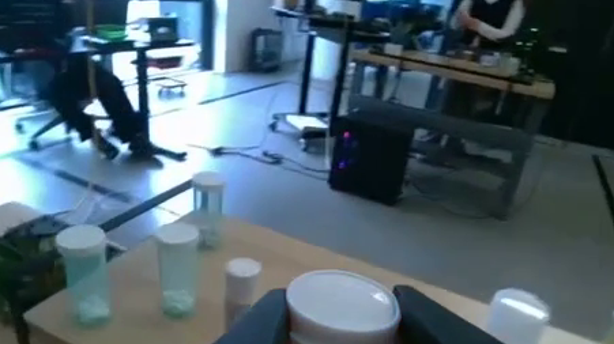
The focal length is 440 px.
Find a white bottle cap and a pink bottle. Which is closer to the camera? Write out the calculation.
White bottle cap: at (244, 268), depth ≈ 23.2 cm
Pink bottle: at (343, 310), depth ≈ 9.6 cm
Comparison: 9.6 < 23.2
Answer: pink bottle
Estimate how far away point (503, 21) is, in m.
2.671
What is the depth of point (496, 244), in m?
2.573
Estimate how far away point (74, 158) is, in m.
2.820
